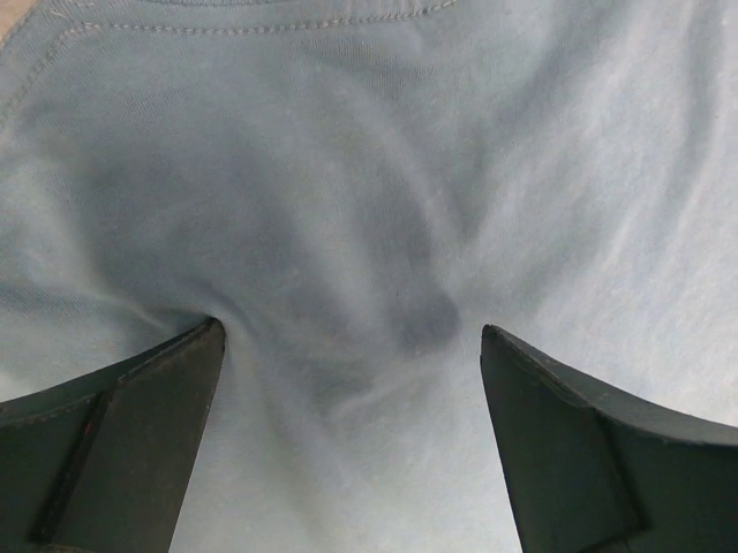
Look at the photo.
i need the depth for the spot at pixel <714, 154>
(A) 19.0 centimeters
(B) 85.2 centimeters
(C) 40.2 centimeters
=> A
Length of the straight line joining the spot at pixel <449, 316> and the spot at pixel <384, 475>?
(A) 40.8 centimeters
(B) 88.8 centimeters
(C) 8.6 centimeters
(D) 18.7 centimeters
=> C
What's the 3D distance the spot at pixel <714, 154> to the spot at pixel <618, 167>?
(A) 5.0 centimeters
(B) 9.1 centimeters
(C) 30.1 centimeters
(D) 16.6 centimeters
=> A
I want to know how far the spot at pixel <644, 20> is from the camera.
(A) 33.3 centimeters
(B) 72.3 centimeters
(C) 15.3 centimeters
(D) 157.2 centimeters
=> C
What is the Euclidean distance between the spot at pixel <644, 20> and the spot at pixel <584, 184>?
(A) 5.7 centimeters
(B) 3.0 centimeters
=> A
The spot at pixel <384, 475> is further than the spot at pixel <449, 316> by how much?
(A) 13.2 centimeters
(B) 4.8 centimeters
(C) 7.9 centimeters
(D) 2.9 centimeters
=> D
